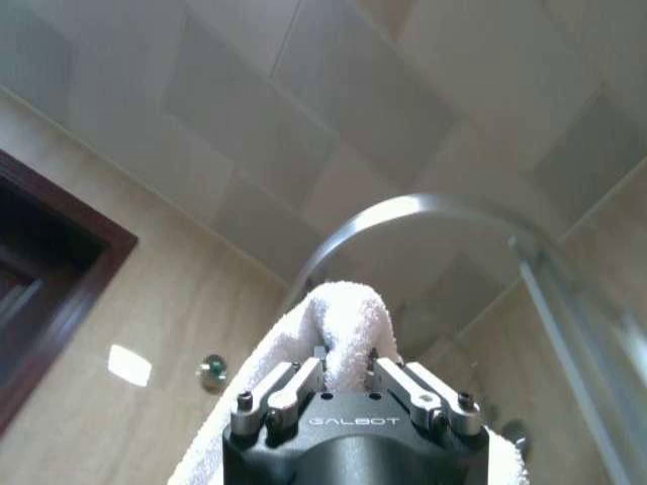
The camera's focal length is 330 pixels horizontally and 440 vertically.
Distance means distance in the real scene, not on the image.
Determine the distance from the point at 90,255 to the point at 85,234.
5.8 centimeters
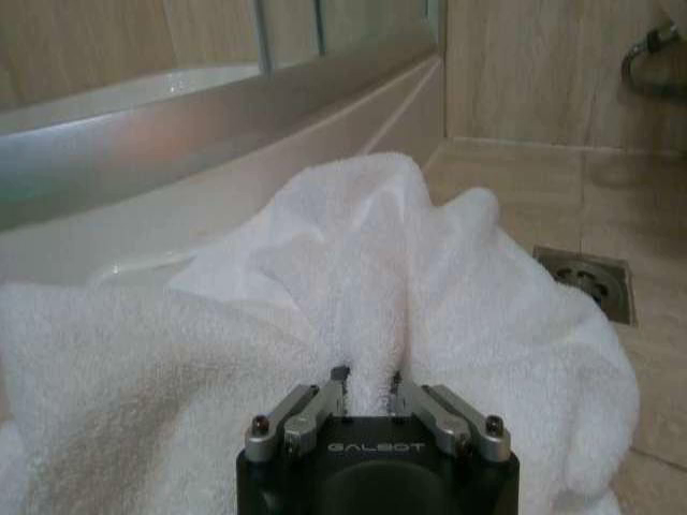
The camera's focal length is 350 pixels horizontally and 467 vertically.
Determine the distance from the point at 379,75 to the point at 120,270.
40.4 centimeters
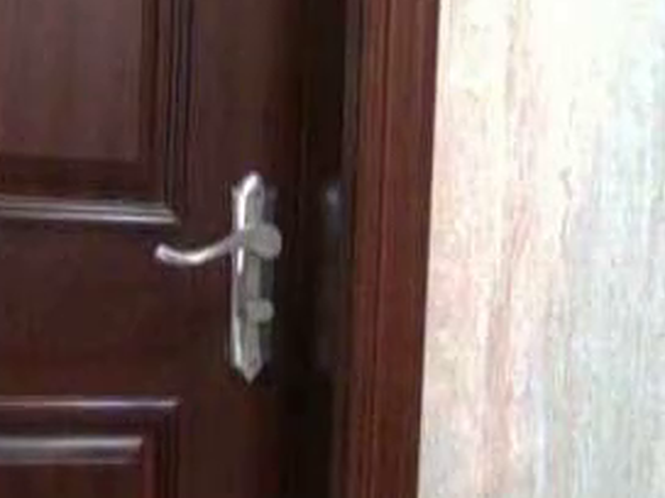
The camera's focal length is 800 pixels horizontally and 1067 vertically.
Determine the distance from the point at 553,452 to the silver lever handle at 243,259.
32.2 centimeters
